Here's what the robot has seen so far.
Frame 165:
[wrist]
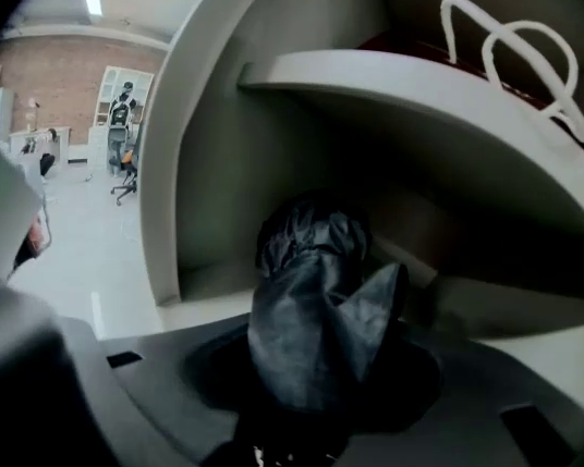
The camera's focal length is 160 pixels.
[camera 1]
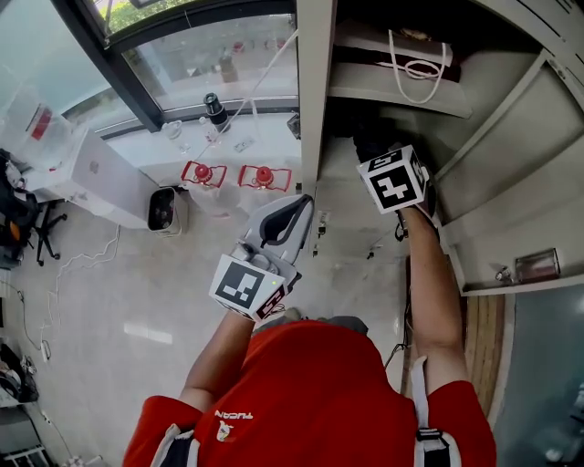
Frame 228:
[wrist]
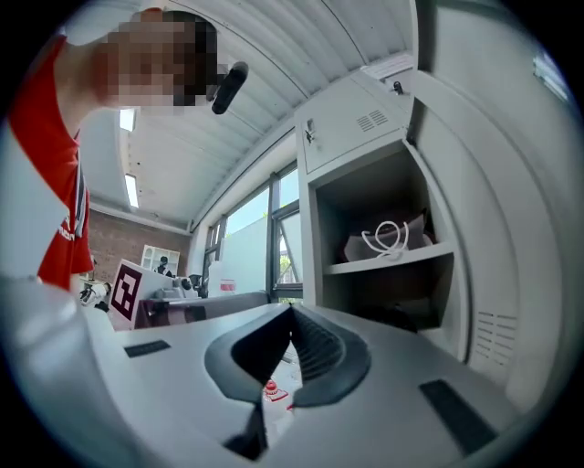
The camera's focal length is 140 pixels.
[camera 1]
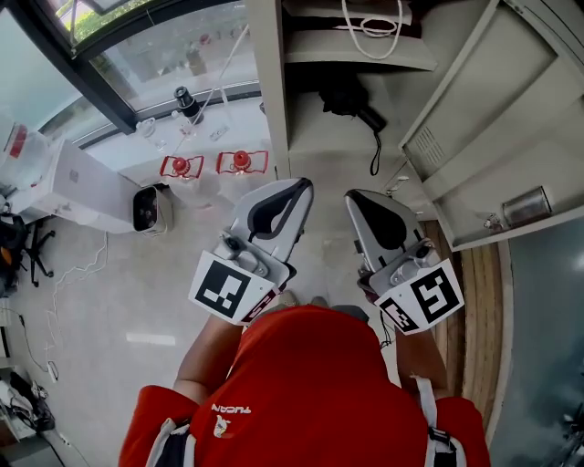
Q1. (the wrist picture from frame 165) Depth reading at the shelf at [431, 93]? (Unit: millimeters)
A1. 38 mm

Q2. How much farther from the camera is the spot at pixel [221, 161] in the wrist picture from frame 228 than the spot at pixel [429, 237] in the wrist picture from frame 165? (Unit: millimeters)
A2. 1617 mm

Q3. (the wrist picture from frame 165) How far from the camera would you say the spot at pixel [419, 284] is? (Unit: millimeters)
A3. 309 mm

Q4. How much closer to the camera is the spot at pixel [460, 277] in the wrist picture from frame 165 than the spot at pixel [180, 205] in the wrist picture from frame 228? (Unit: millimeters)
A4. 2626 mm

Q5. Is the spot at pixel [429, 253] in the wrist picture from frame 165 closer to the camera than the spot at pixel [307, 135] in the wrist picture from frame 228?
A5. yes

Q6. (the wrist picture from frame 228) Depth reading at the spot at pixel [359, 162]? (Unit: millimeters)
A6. 274 mm

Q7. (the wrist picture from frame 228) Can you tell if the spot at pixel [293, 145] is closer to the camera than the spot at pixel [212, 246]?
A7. yes

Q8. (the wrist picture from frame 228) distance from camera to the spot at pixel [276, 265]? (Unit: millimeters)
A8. 1396 mm

